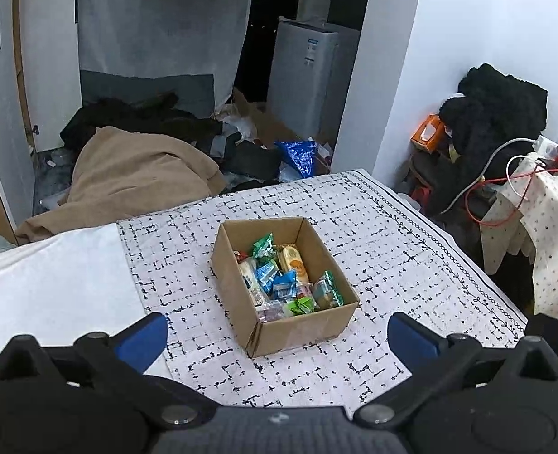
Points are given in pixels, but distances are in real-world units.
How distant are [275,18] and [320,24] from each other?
1.719 ft

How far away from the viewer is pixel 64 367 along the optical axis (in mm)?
75

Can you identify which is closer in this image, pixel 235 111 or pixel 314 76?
pixel 314 76

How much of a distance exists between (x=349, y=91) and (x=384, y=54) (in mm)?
237

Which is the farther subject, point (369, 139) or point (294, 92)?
point (294, 92)

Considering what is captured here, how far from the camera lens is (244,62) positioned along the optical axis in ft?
6.833

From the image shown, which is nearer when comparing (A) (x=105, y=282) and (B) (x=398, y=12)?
(A) (x=105, y=282)

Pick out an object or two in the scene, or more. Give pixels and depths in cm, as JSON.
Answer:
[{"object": "patterned cloth", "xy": [395, 250], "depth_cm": 70.1}, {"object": "cardboard box", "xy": [284, 286], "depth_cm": 52.7}, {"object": "white appliance", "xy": [309, 68], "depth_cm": 155.7}, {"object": "tan blanket", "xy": [137, 177], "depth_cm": 84.6}]

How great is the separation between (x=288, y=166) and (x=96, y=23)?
1371mm

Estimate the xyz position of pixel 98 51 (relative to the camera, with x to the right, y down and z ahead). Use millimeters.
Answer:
(-1034, -1013, 1536)

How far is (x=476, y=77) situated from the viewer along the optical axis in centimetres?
110.9

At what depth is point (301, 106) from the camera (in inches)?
66.88

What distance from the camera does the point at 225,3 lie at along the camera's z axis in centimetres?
174.2

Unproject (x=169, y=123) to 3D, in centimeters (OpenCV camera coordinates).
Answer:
(-56.6, -53.7, 161.3)

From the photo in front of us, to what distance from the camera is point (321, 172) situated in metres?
1.530

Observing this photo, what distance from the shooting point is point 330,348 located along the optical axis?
50.3cm

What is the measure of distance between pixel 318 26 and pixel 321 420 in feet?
6.092

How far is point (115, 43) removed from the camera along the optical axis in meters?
1.568
